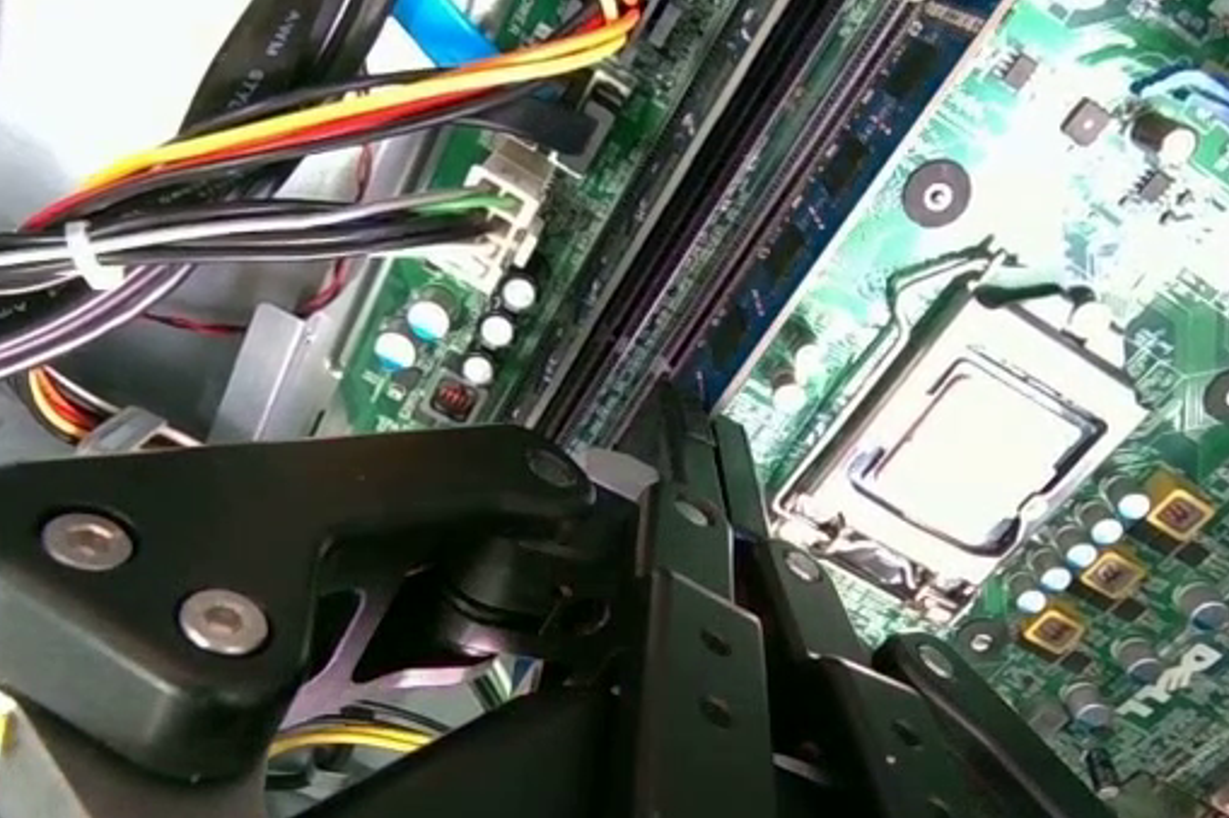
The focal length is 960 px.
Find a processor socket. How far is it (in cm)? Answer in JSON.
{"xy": [993, 413], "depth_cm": 18.8}
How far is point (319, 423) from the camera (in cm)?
20.7
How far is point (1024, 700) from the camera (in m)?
0.234
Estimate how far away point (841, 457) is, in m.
0.197
